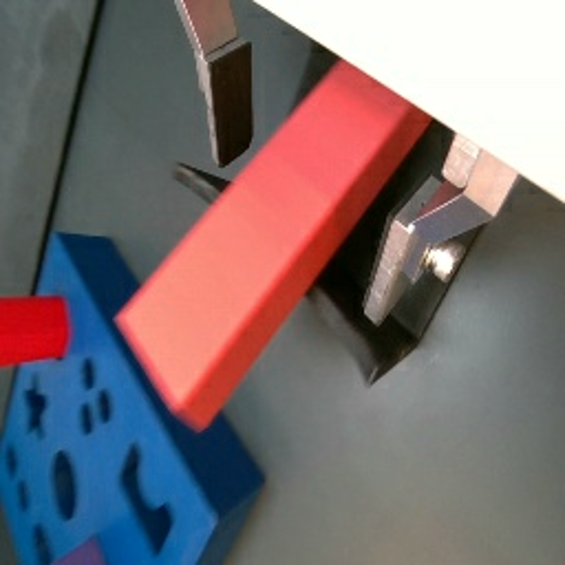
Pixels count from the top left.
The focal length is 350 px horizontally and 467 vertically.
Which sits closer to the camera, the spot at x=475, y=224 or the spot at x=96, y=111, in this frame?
The spot at x=475, y=224
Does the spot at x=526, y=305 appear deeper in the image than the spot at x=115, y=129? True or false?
False
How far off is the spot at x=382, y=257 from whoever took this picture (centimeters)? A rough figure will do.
12 centimetres
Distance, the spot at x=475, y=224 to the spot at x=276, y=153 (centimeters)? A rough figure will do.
8 centimetres
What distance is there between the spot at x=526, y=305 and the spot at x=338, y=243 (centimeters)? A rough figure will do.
9 centimetres
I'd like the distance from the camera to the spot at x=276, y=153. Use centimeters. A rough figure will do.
15 centimetres
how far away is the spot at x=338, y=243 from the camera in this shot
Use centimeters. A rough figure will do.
15 centimetres
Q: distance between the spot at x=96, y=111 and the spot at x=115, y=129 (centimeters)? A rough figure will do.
4 centimetres
